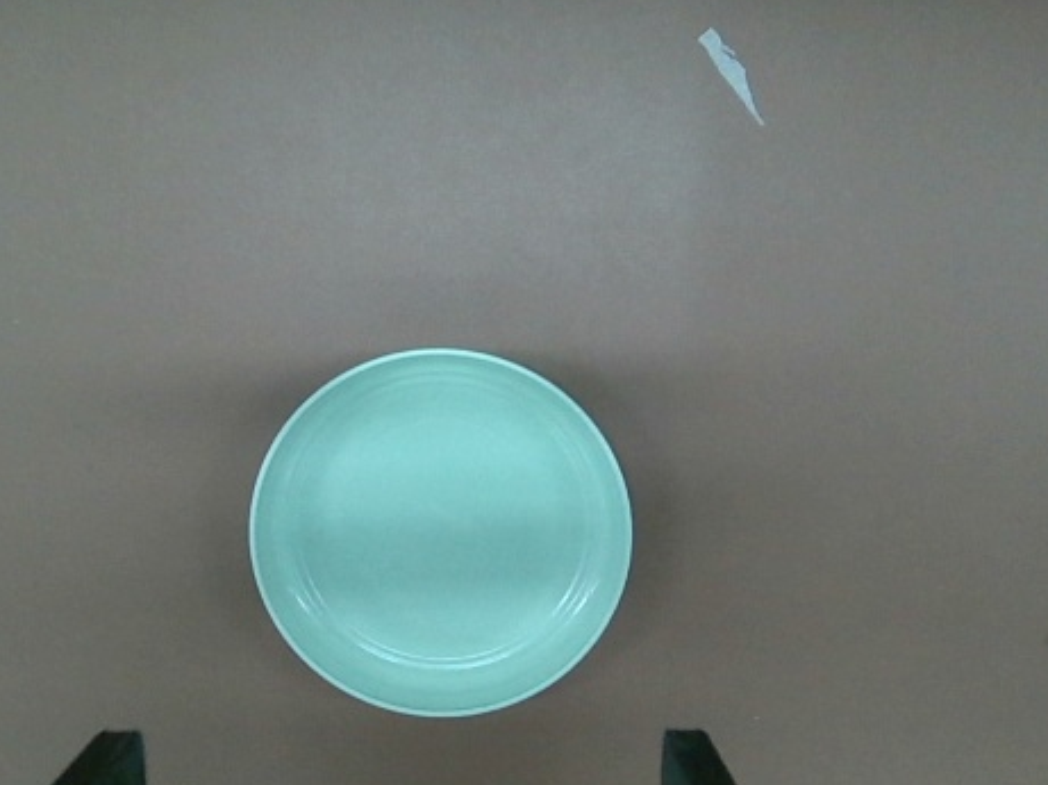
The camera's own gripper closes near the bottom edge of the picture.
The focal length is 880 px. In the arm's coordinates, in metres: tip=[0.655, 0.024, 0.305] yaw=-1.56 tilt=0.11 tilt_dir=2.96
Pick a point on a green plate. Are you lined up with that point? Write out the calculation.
Green plate: at (442, 519)
Going straight down, the gripper lands at: (454, 420)
Offset right in the image ≈ -0.008 m
Offset up in the image ≈ -0.054 m
Image right, in the arm's axes = (cos(yaw), sin(yaw)) = (cos(-1.56), sin(-1.56)) = (0.011, -1.000)
Image up, in the arm's axes = (-sin(yaw), cos(yaw)) = (1.000, 0.011)
Move = offset right × image right + offset up × image up = -0.008 × (0.011, -1.000) + (-0.054) × (1.000, 0.011) = (-0.054, 0.007) m
New position = tip + move = (0.655, 0.024) + (-0.054, 0.007) = (0.601, 0.031) m
Distance to move = √((-0.054)² + 0.007²) = 0.054 m
Lined up (within 0.02 m)? 0.054 ≥ 0.02, so no
